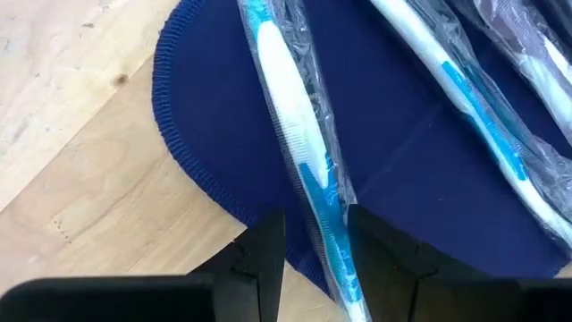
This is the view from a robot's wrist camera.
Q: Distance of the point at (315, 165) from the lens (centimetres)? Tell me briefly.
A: I'd say 10.7 cm.
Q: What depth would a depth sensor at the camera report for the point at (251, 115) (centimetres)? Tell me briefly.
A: About 10.9 cm.
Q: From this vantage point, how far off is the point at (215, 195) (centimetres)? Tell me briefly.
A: Roughly 11.1 cm from the viewpoint.
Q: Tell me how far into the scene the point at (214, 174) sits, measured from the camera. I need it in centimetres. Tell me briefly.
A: 11.0 cm or so.
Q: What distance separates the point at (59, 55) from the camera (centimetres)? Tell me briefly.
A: 10.1 cm.
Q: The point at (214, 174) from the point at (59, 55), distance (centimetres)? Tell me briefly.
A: About 6.8 cm.
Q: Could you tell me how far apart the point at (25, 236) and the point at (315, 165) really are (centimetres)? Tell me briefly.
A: Close to 11.0 cm.
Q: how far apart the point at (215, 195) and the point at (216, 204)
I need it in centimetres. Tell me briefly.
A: It comes to 0.4 cm.
